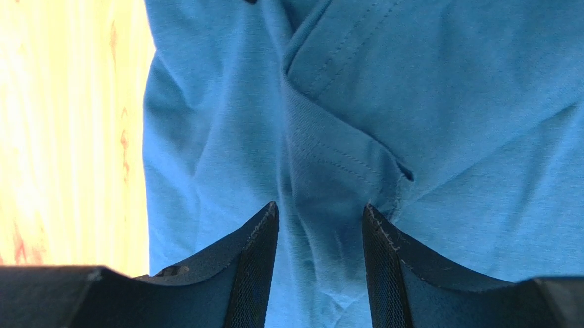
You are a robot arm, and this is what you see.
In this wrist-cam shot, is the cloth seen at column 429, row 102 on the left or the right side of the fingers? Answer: Right
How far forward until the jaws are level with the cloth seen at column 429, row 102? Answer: 0.025 m
